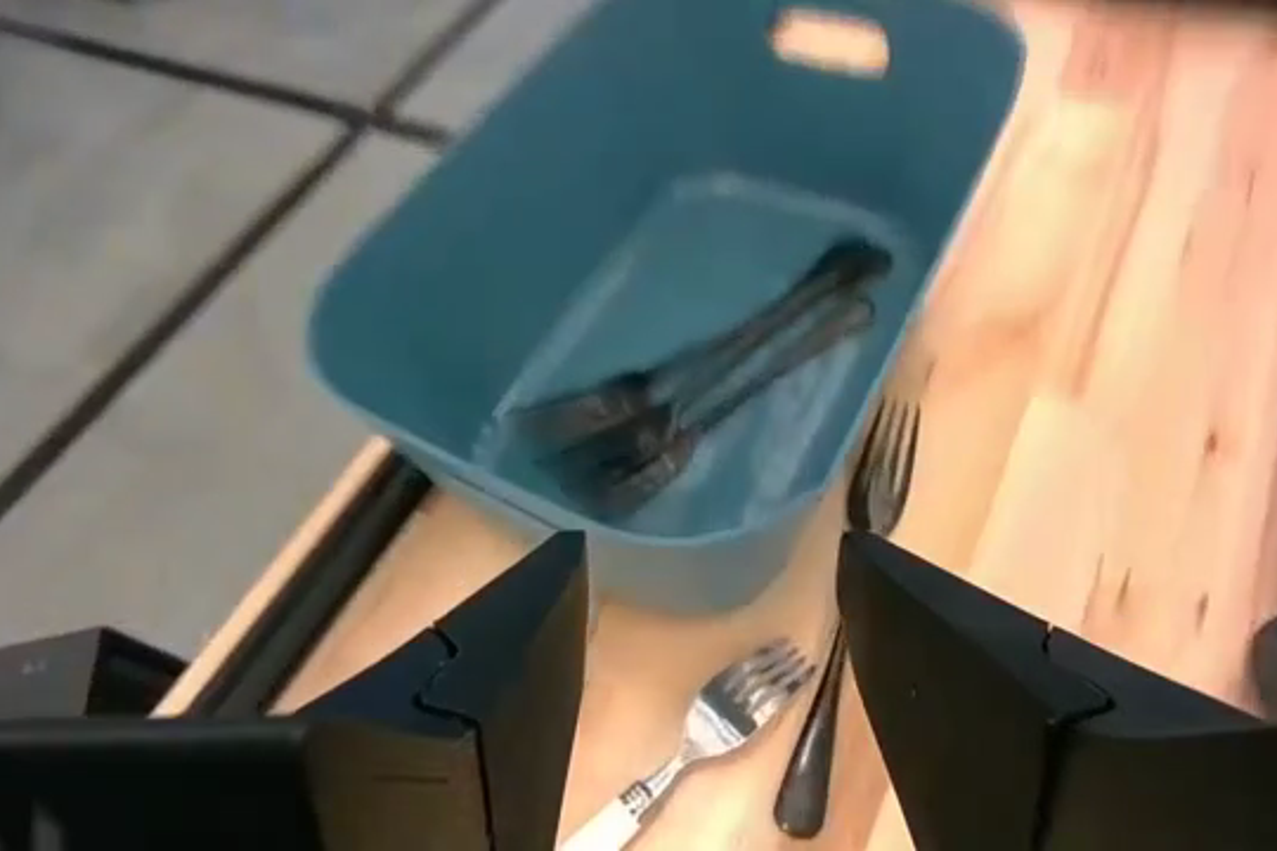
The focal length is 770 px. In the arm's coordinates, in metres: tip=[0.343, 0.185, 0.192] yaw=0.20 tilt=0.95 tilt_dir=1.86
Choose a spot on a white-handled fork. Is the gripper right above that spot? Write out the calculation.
White-handled fork: pixel (684, 755)
Spot straight below the gripper: (743, 792)
Offset right in the picture ≈ -0.020 m
Offset up in the picture ≈ 0.012 m
Picture right, in the arm's axes = (cos(yaw), sin(yaw)) = (cos(0.20), sin(0.20)) = (0.980, 0.199)
Picture up, in the arm's axes = (-sin(yaw), cos(yaw)) = (-0.199, 0.980)
Move = offset right × picture right + offset up × picture up = -0.020 × (0.980, 0.199) + 0.012 × (-0.199, 0.980) = (-0.022, 0.008) m
Target = tip + move = (0.343, 0.185) + (-0.022, 0.008) = (0.321, 0.193) m
Length of the move = √((-0.022)² + 0.008²) = 0.023 m
Lined up (within 0.02 m)? 0.023 ≥ 0.02, so no
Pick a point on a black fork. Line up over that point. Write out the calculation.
Black fork: pixel (880, 490)
Spot straight below the gripper: (743, 792)
Offset right in the picture ≈ 0.066 m
Offset up in the picture ≈ 0.113 m
Picture right, in the arm's axes = (cos(yaw), sin(yaw)) = (cos(0.20), sin(0.20)) = (0.980, 0.199)
Picture up, in the arm's axes = (-sin(yaw), cos(yaw)) = (-0.199, 0.980)
Move = offset right × picture right + offset up × picture up = 0.066 × (0.980, 0.199) + 0.113 × (-0.199, 0.980) = (0.042, 0.124) m
Target = tip + move = (0.343, 0.185) + (0.042, 0.124) = (0.385, 0.309) m
Length of the move = √(0.042² + 0.124²) = 0.131 m
Lined up already (within 0.02 m)? 0.131 ≥ 0.02, so no
